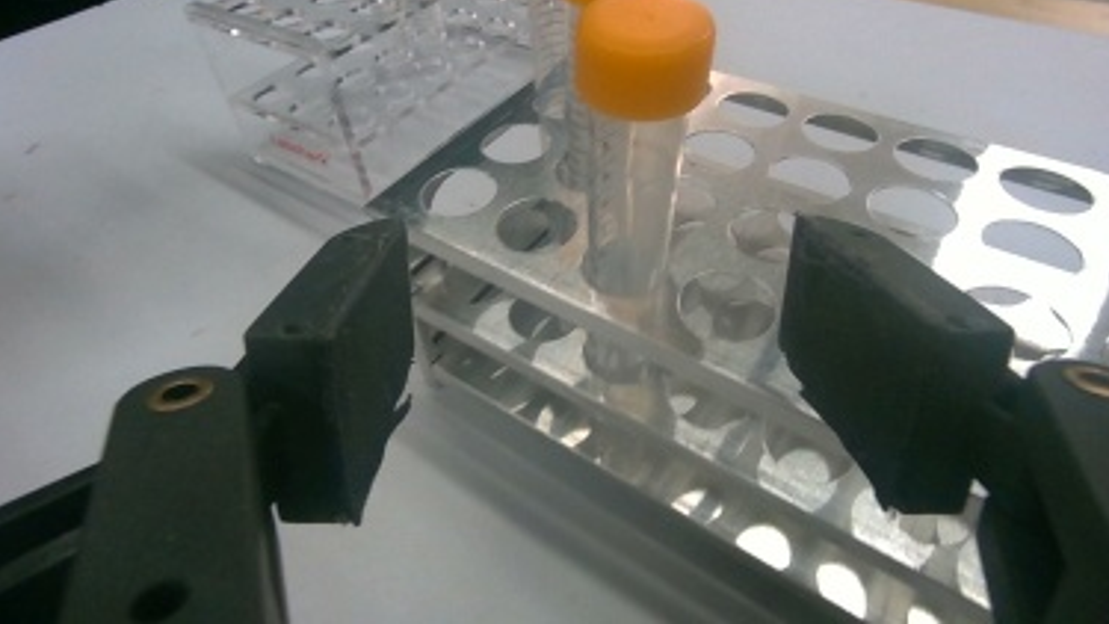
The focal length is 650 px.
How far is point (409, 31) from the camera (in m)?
0.253
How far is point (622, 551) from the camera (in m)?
0.167
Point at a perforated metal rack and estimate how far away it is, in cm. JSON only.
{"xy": [655, 385], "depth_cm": 14.8}
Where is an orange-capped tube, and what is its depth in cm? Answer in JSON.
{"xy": [646, 28], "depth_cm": 9.1}
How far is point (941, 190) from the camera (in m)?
0.146
